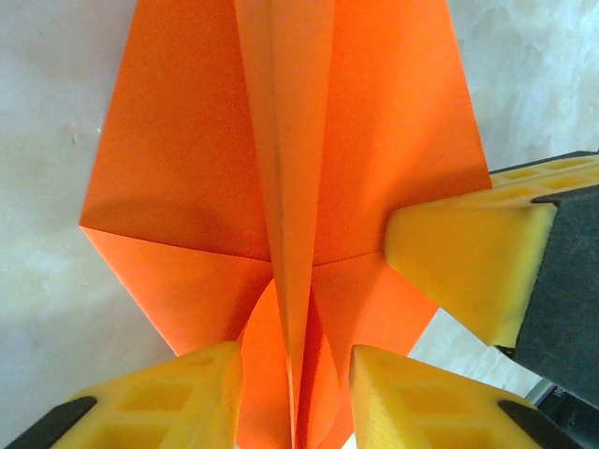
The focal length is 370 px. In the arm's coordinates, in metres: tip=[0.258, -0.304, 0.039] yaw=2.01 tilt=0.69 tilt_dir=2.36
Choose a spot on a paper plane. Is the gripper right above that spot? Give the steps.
Paper plane: at (187, 159)
Going straight down, the gripper lands at: (268, 340)
Offset right in the picture ≈ -0.017 m
Offset up in the picture ≈ 0.051 m
Picture right, in the arm's axes = (cos(yaw), sin(yaw)) = (cos(2.01), sin(2.01)) = (-0.425, 0.905)
Picture up, in the arm's axes = (-sin(yaw), cos(yaw)) = (-0.905, -0.425)
Move = offset right * picture right + offset up * picture up = -0.017 * (-0.425, 0.905) + 0.051 * (-0.905, -0.425) = (-0.039, -0.037) m
Target = tip + move = (0.258, -0.304) + (-0.039, -0.037) = (0.219, -0.341) m
Distance to move = sqrt((-0.039)^2 + (-0.037)^2) = 0.054 m
Lined up (within 0.02 m)? 0.054 >= 0.02, so no
